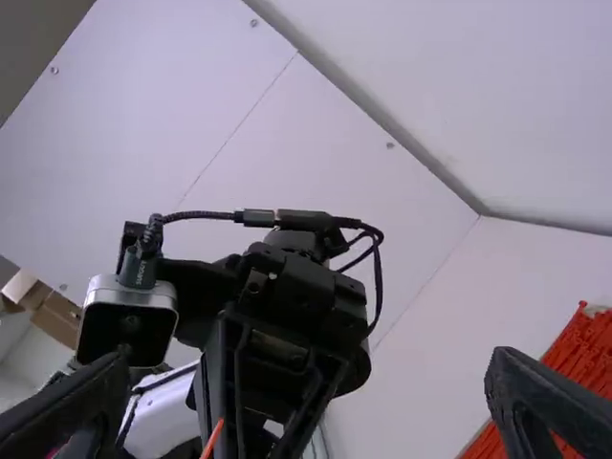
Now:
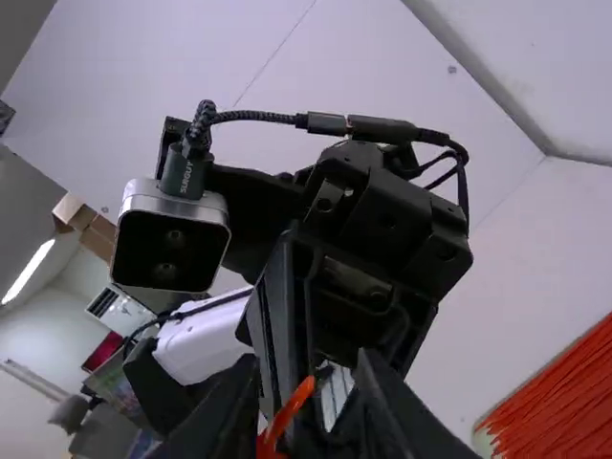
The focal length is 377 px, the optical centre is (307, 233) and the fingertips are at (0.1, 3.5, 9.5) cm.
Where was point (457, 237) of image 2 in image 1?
[355, 308]
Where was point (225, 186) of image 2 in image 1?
[173, 276]
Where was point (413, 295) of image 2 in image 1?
[326, 357]
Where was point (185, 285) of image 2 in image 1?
[140, 361]
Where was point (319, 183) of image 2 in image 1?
[248, 270]
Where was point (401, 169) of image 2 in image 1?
[329, 247]
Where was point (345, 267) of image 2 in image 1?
[270, 337]
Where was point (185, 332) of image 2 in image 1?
[146, 406]
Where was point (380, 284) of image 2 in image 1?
[298, 349]
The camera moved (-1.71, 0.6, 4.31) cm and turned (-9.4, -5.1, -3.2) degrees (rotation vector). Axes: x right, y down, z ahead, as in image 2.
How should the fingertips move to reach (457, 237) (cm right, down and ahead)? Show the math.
Match in image 1: (355, 308)
Lens distortion: small
Corrected for the turn = (355, 308) rotated by (9.4, 5.1, 3.2) degrees = (386, 249)
Shift in x = 386 − 457 = -71 px
Pixels from centre = 386 − 307 = 79 px
Depth = (focal length × move right − pixels from centre × move ahead) / shift = (377 × (-1.71) − 79 × 4.31) / (-71) = (-644.67 − 340.49) / (-71) = -985.16 / (-71) = 13.9 cm
Right of the camera = (x − centre x) × depth / focal length = (457 − 307) × 13.9 / 377 = 5.5 cm
Down from the camera = (y − centre y) × depth / focal length = (237 − 233) × 13.9 / 377 = 0.1 cm
Offset = (right, down, depth) − fingertips = (5.5, 0.1, 13.9) − (0.1, 3.5, 9.5) = (5.4, -3.4, 4.4) cm
Between the fingers? no
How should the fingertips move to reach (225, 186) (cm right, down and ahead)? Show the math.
Match in image 1: (173, 276)
Lens distortion: small
Corrected for the turn = (173, 276) rotated by (9.4, 5.1, 3.2) degrees = (210, 207)
Shift in y = 207 − 186 = 21 px
Pixels from centre = 207 − 233 = -26 px
Depth = (focal length × move down − pixels from centre × move ahead) / shift = (377 × 0.6 − (-26) × 4.31) / 21 = (226.2 − (-112.06)) / 21 = 338.26 / 21 = 16.1 cm
Right of the camera = (x − centre x) × depth / focal length = (225 − 307) × 16.1 / 377 = -3.5 cm
Down from the camera = (y − centre y) × depth / focal length = (186 − 233) × 16.1 / 377 = -2.0 cm
Offset = (right, down, depth) − fingertips = (-3.5, -2.0, 16.1) − (0.1, 3.5, 9.5) = (-3.6, -5.5, 6.6) cm
Between the fingers? no
